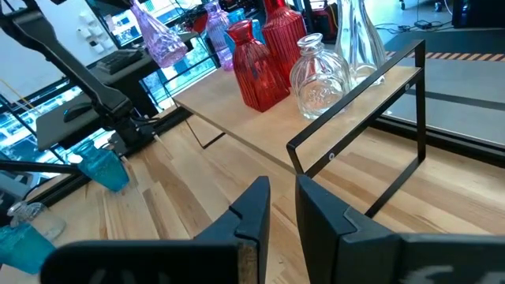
To be in line with the red vase seen at (263, 86), the fingertips should slide 0.1 in to the left.
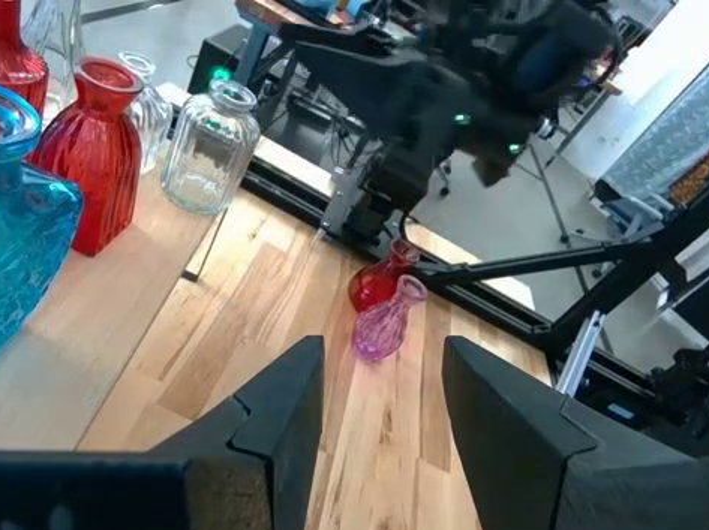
To be in line with the narrow red vase seen at (89, 148), the fingertips should slide 6.1 in to the left.
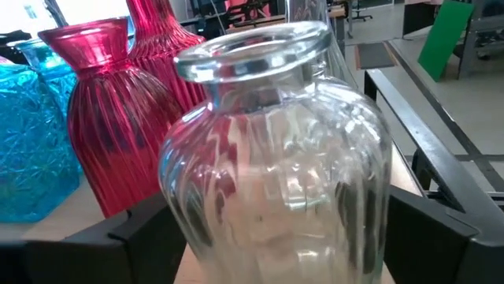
To be in line with the narrow red vase seen at (124, 110), the fingertips should slide 2.8 in to the left.
